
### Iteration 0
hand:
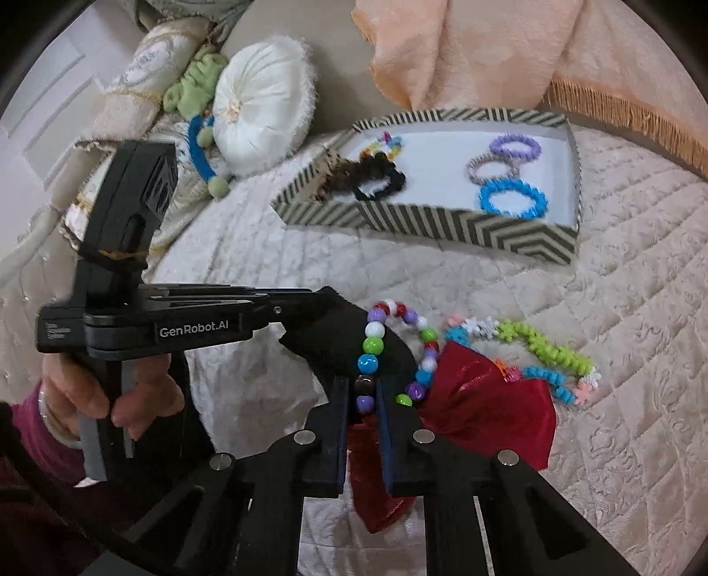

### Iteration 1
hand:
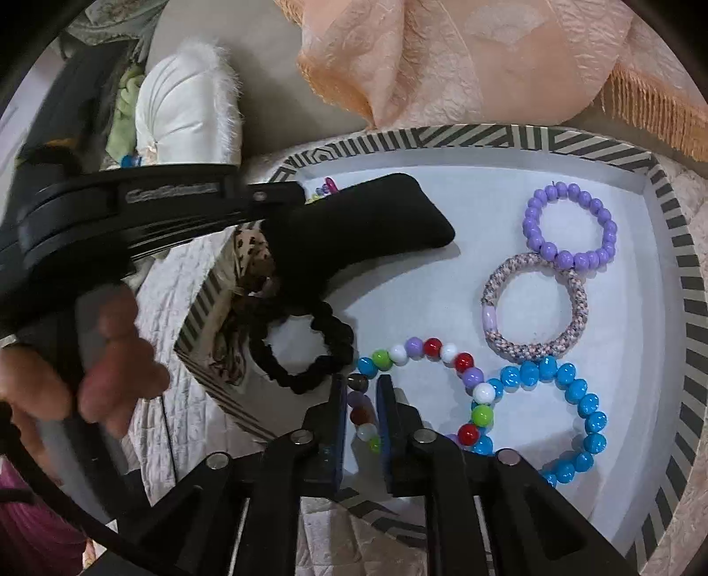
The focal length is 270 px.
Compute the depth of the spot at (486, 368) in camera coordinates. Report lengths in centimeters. 11.5 centimetres.
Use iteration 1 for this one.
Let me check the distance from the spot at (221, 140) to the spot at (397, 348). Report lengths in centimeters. 37.5 centimetres.
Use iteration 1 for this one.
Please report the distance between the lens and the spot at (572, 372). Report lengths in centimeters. 8.7 centimetres.
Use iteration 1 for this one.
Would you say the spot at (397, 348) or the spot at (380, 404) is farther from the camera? The spot at (397, 348).
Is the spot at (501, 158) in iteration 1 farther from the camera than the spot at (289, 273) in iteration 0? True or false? False.
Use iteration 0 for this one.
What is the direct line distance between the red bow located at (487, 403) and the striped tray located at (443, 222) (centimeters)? 13.5 centimetres.
